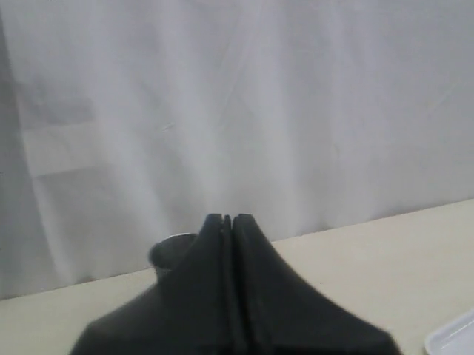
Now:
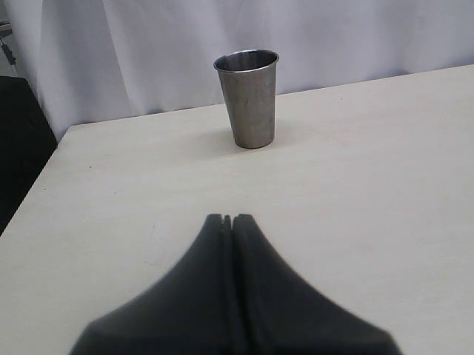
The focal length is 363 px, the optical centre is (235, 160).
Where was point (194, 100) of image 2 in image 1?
[128, 265]
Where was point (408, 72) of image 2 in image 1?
[332, 226]
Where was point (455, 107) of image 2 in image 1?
[374, 276]
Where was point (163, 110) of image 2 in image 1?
[94, 278]
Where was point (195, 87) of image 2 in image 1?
[129, 254]
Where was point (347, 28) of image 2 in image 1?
[274, 194]
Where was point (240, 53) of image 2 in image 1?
[174, 237]
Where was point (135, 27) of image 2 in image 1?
[67, 205]
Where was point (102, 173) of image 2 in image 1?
out of view
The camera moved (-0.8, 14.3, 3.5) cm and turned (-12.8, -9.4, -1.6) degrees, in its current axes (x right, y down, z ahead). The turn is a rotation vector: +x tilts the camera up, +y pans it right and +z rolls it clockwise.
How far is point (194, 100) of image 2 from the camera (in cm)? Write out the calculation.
Same point in image 1: (128, 265)
Lens distortion: small
Without the rotation = (128, 265) rotated by (12.8, 9.4, 1.6) degrees = (192, 177)
Disparity in y = 177 − 100 = 77 px
Pixels from centre = 177 − 160 = 17 px
Depth = (focal length × move down − pixels from centre × move ahead) / disparity = (363 × 14.3 − 17 × 3.5) / 77 = (5190.9 − 59.5) / 77 = 5131.4 / 77 = 66.6 cm
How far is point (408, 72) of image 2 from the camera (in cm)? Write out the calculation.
Same point in image 1: (332, 226)
Lens distortion: small
Without the rotation = (332, 226) rotated by (12.8, 9.4, 1.6) degrees = (396, 149)
Disparity in y = 149 − 72 = 77 px
Pixels from centre = 149 − 160 = -11 px
Depth = (focal length × move down − pixels from centre × move ahead) / disparity = (363 × 14.3 − (-11) × 3.5) / 77 = (5190.9 − (-38.5)) / 77 = 5229.4 / 77 = 67.9 cm
